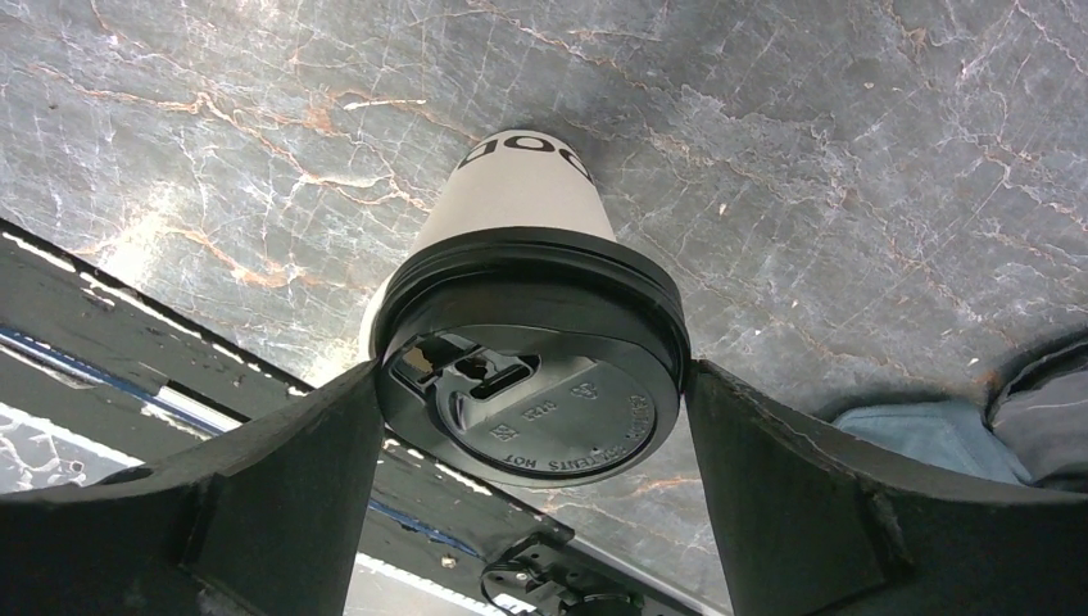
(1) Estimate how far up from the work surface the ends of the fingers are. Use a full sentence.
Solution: The fingertips are 4.9 in off the work surface.
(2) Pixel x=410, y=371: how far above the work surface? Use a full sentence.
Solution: Relative to the work surface, the height of pixel x=410, y=371 is 5.1 in.
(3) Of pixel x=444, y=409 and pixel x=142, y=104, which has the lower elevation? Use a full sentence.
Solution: The one that's lower is pixel x=142, y=104.
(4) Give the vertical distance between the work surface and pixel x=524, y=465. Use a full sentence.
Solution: Relative to the work surface, the height of pixel x=524, y=465 is 5.1 in.
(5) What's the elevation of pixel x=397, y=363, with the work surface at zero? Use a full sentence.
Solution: Pixel x=397, y=363 is 5.1 in above the work surface.
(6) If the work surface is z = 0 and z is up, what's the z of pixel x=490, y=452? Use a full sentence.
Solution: Pixel x=490, y=452 is 5.1 in above the work surface.
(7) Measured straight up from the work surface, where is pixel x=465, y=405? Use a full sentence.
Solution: Pixel x=465, y=405 is 5.1 in above the work surface.
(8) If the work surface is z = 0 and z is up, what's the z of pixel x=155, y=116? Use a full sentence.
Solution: Measured up from the work surface, pixel x=155, y=116 is at 0.0 in.
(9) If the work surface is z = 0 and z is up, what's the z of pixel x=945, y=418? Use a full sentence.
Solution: Pixel x=945, y=418 is 0.8 in above the work surface.
